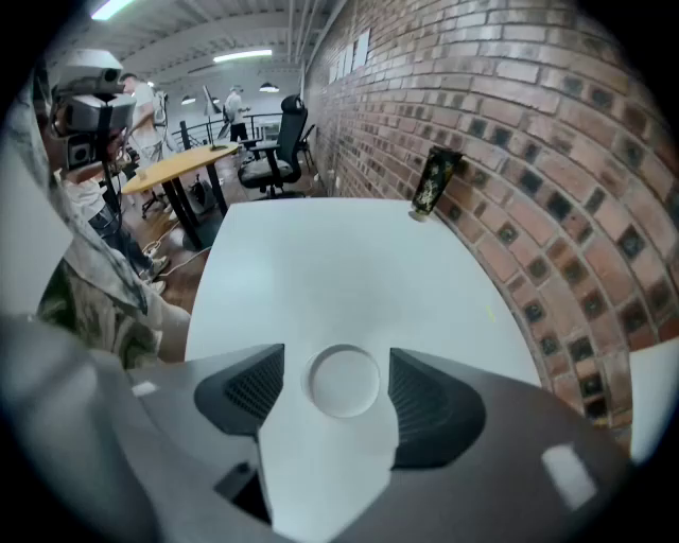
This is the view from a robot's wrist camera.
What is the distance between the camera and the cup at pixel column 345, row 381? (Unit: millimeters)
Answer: The depth of the cup at pixel column 345, row 381 is 172 millimeters.
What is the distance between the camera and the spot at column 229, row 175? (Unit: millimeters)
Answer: The depth of the spot at column 229, row 175 is 2418 millimeters.
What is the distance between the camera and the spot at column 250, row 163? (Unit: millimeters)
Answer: The depth of the spot at column 250, row 163 is 1265 millimeters.
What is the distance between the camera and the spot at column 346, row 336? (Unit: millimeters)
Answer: The depth of the spot at column 346, row 336 is 208 millimeters.
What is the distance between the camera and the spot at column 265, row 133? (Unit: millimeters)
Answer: The depth of the spot at column 265, row 133 is 3121 millimeters.
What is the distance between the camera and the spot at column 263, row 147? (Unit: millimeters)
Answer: The depth of the spot at column 263, row 147 is 978 millimeters.
